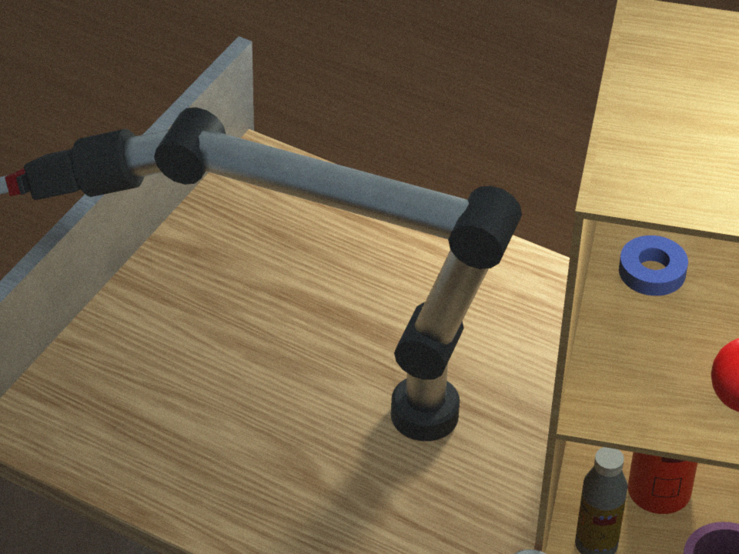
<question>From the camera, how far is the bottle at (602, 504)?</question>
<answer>about 2.32 m</answer>
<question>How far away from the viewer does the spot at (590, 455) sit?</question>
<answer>about 2.49 m</answer>
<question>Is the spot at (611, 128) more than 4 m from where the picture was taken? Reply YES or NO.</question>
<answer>NO</answer>
